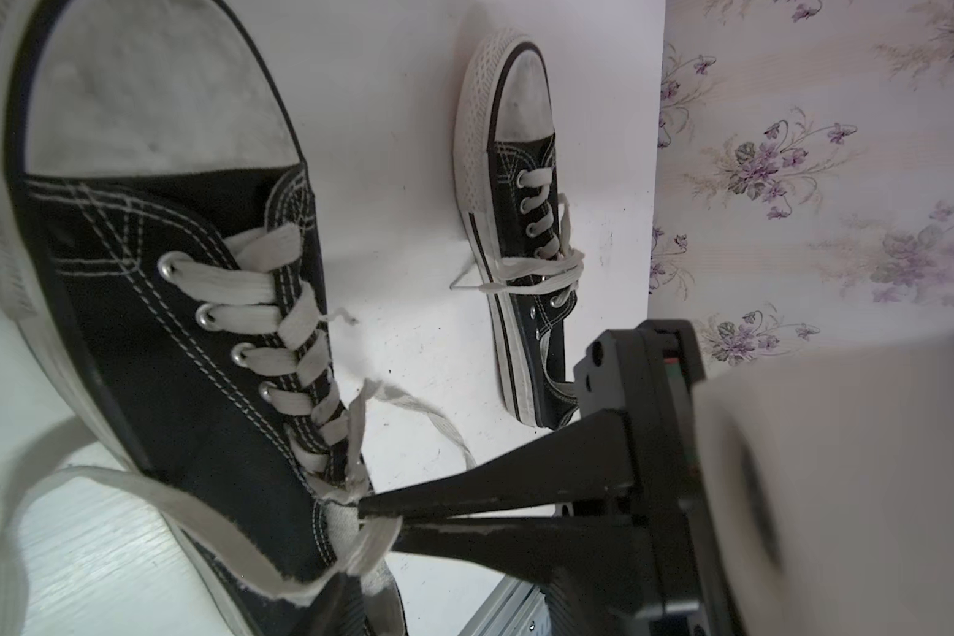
From the tips of the fingers, how far forward along the approach axis is the sneaker at pixel (145, 202)? Measure in meters. A rough figure will do. Leave out the unit. -> 0.05
Is the sneaker at pixel (145, 202) on the gripper's right or left side? -> left
In the wrist image, what vertical offset does the sneaker at pixel (145, 202) have from the end effector's pointing axis? Measure in meters. A rough figure will do. Leave out the unit. Count down as positive. -> -0.07
